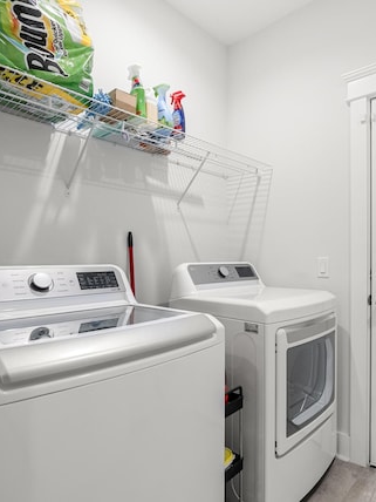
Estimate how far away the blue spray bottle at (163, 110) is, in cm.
178.8
